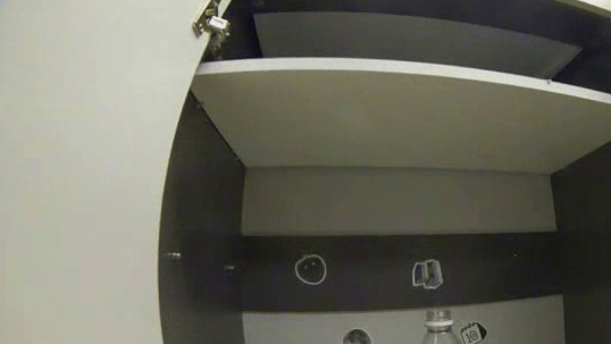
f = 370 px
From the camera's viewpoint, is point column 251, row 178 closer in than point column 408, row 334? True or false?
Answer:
false
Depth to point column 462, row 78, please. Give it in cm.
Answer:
29.7cm
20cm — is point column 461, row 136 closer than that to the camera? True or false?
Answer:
false
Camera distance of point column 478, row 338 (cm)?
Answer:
42.2cm
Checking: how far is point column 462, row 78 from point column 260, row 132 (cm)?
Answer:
24.0cm
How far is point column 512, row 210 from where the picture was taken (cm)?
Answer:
48.6cm
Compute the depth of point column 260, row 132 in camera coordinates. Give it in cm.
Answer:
43.7cm
